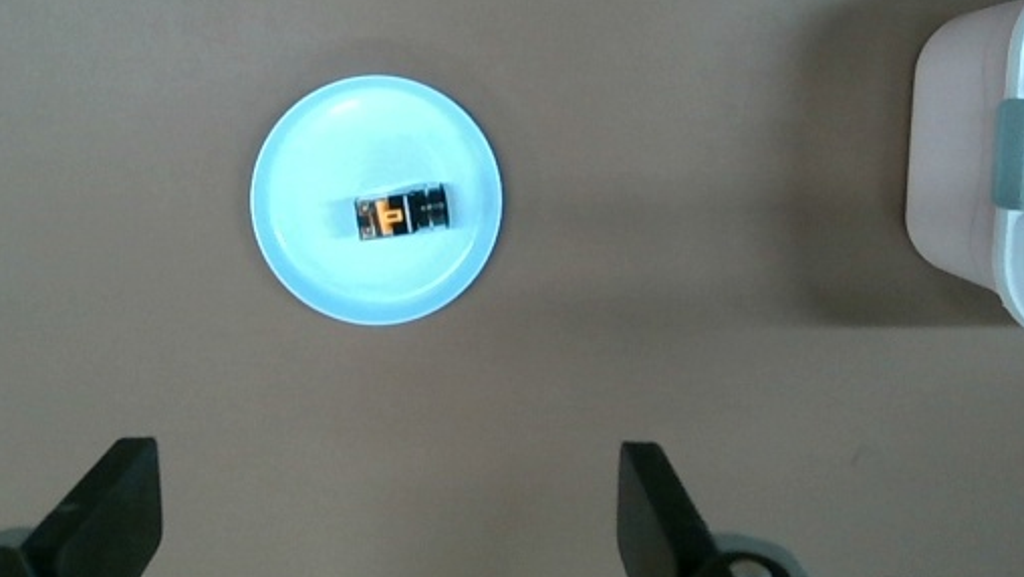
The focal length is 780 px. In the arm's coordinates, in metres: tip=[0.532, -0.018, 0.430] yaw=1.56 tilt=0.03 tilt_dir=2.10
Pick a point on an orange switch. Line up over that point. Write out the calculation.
Orange switch: pixel (402, 214)
Going straight down, the gripper lands at: (408, 237)
Offset right in the picture ≈ -0.005 m
Offset up in the picture ≈ 0.016 m
Picture right, in the arm's axes = (cos(yaw), sin(yaw)) = (cos(1.56), sin(1.56)) = (0.011, 1.000)
Picture up, in the arm's axes = (-sin(yaw), cos(yaw)) = (-1.000, 0.011)
Move = offset right × picture right + offset up × picture up = -0.005 × (0.011, 1.000) + 0.016 × (-1.000, 0.011) = (-0.016, -0.005) m
New position = tip + move = (0.532, -0.018) + (-0.016, -0.005) = (0.516, -0.023) m
Length of the move = √((-0.016)² + (-0.005)²) = 0.017 m
Lined up to begin with (within 0.02 m)? 0.017 < 0.02, so yes
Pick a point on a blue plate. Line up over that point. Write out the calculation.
Blue plate: pixel (315, 253)
Going straight down, the gripper lands at: (408, 237)
Offset right in the picture ≈ -0.073 m
Offset up in the picture ≈ -0.015 m
Picture right, in the arm's axes = (cos(yaw), sin(yaw)) = (cos(1.56), sin(1.56)) = (0.011, 1.000)
Picture up, in the arm's axes = (-sin(yaw), cos(yaw)) = (-1.000, 0.011)
Move = offset right × picture right + offset up × picture up = -0.073 × (0.011, 1.000) + (-0.015) × (-1.000, 0.011) = (0.014, -0.073) m
New position = tip + move = (0.532, -0.018) + (0.014, -0.073) = (0.546, -0.091) m
Length of the move = √(0.014² + (-0.073)²) = 0.074 m
Lined up to begin with (within 0.02 m)? 0.074 ≥ 0.02, so no
